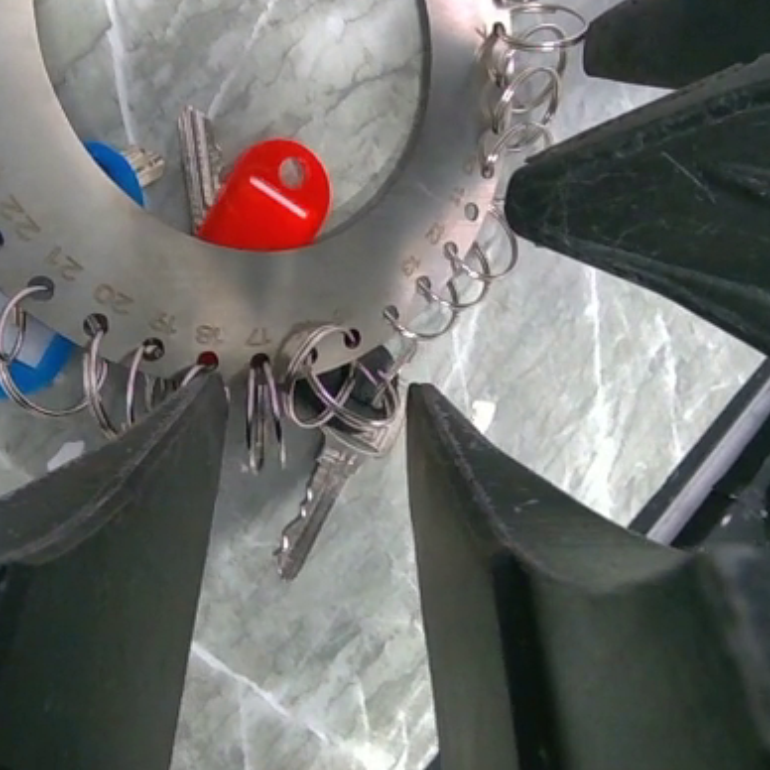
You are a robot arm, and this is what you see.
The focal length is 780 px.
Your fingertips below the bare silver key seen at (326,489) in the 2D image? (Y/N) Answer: N
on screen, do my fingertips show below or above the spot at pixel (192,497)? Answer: above
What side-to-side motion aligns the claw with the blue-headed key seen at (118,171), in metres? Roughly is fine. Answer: left 0.04 metres
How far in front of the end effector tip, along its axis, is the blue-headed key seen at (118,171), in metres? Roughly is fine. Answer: approximately 0.03 metres
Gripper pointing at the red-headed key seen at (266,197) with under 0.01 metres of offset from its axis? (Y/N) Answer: N
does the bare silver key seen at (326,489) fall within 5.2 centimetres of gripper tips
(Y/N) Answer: Y
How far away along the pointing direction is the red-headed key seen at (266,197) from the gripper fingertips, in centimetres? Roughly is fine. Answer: approximately 3 centimetres
